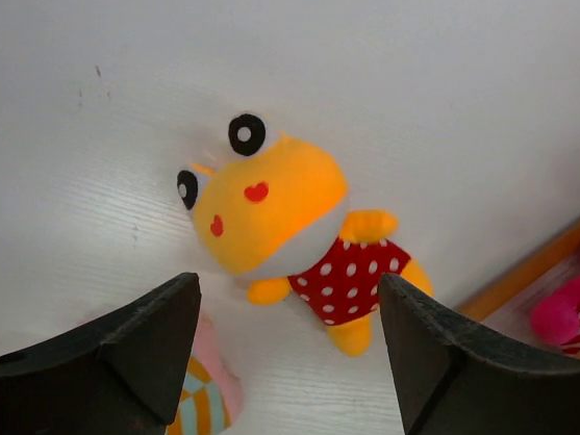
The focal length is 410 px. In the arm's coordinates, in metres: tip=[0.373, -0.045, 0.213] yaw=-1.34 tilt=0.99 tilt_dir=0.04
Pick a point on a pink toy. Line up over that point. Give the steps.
Pink toy: at (569, 318)
Going straight down, the gripper lands at: (242, 274)
Error right in the picture ≈ 0.290 m
Error up in the picture ≈ -0.044 m
Picture right, in the arm's axes = (cos(yaw), sin(yaw)) = (cos(-1.34), sin(-1.34)) = (0.229, -0.973)
Picture up, in the arm's axes = (-sin(yaw), cos(yaw)) = (0.973, 0.229)
Move = error right × picture right + error up × picture up = 0.290 × (0.229, -0.973) + (-0.044) × (0.973, 0.229) = (0.024, -0.292) m
Target = tip + move = (0.373, -0.045) + (0.024, -0.292) = (0.397, -0.337) m
Distance to move = √(0.024² + (-0.292)²) = 0.293 m
Lined up before the move (within 0.02 m)? 0.293 ≥ 0.02, so no
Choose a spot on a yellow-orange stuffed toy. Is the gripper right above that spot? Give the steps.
Yellow-orange stuffed toy: at (273, 219)
Going straight down, the gripper lands at: (242, 274)
Error right in the picture ≈ 0.016 m
Error up in the picture ≈ 0.035 m
Picture right, in the arm's axes = (cos(yaw), sin(yaw)) = (cos(-1.34), sin(-1.34)) = (0.229, -0.973)
Picture up, in the arm's axes = (-sin(yaw), cos(yaw)) = (0.973, 0.229)
Move = error right × picture right + error up × picture up = 0.016 × (0.229, -0.973) + 0.035 × (0.973, 0.229) = (0.038, -0.008) m
Target = tip + move = (0.373, -0.045) + (0.038, -0.008) = (0.411, -0.053) m
Distance to move = √(0.038² + (-0.008)²) = 0.039 m
Lined up (within 0.02 m)? 0.039 ≥ 0.02, so no
